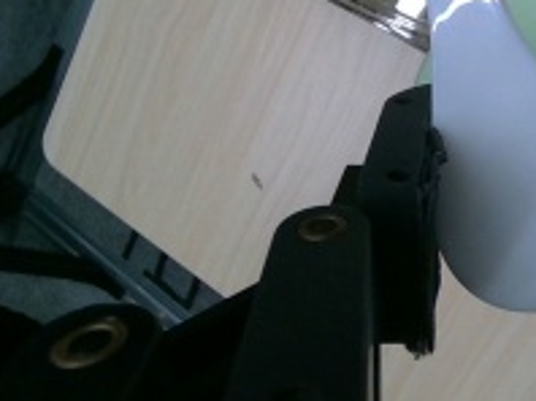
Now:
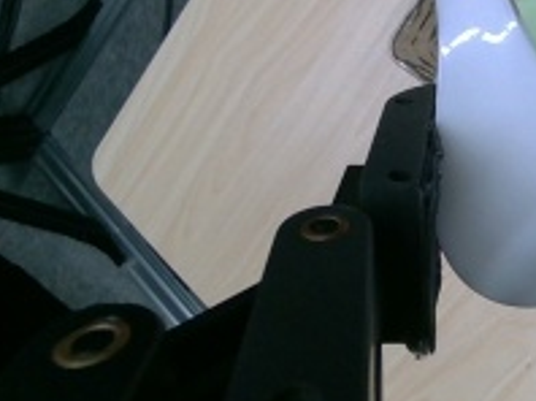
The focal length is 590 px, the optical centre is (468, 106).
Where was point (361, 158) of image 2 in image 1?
[268, 82]
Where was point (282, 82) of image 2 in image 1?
[192, 31]
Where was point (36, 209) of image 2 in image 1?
[29, 256]
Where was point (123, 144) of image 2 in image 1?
[66, 121]
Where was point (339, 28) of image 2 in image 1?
out of view
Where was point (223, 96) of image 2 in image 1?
[144, 56]
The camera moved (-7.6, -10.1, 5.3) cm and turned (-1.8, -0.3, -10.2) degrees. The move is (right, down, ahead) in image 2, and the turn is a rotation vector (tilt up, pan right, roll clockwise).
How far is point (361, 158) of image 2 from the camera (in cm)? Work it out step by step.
Same point in image 1: (268, 82)
Lens distortion: small
Without the rotation = (268, 82) rotated by (1.8, 0.3, 10.2) degrees = (280, 29)
Disparity in y = 29 - 158 = -129 px
Pixels from centre = 29 - 106 = -77 px
Depth = (focal length * move down - pixels from centre * move ahead) / disparity = (590 * (-10.1) - (-77) * 5.3) / (-129) = (-5959 - (-408.1)) / (-129) = -5550.9 / (-129) = 43.0 cm
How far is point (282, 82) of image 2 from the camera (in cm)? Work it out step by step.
Same point in image 1: (192, 31)
Lens distortion: small
Without the rotation = (192, 31) rotated by (1.8, 0.3, 10.2) degrees = (213, -35)
Disparity in y = -35 - 82 = -117 px
Pixels from centre = -35 - 106 = -141 px
Depth = (focal length * move down - pixels from centre * move ahead) / disparity = (590 * (-10.1) - (-141) * 5.3) / (-117) = (-5959 - (-747.3)) / (-117) = -5211.7 / (-117) = 44.5 cm
